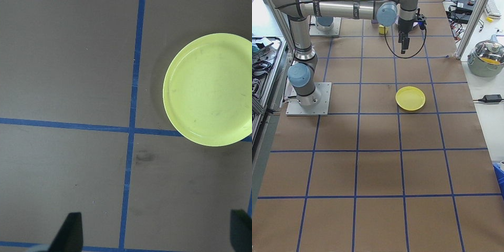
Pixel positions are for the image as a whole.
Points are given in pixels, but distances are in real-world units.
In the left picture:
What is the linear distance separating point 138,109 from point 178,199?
0.610ft

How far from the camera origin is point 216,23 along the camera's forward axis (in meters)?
0.391

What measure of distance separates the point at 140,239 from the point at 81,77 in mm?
321

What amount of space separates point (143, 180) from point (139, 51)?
0.228 meters

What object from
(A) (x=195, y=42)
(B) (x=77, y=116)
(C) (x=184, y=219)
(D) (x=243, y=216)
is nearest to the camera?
(D) (x=243, y=216)

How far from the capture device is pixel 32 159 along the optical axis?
1.446 feet

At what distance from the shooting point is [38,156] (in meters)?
0.439

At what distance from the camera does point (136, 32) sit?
396mm

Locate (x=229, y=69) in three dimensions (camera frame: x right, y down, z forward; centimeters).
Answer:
(17.4, -9.6, 40.0)

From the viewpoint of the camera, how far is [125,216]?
18.06 inches

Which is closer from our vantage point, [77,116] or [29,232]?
[77,116]

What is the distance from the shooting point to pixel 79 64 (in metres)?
0.408

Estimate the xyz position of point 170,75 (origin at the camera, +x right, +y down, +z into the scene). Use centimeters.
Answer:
(7.5, -8.4, 40.2)

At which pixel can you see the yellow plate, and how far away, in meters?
[219,88], 0.407 meters

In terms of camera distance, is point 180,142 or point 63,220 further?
point 63,220

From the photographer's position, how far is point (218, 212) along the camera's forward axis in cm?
45.4

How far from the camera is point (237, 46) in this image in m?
0.388

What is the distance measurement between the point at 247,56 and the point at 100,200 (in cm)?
36.0
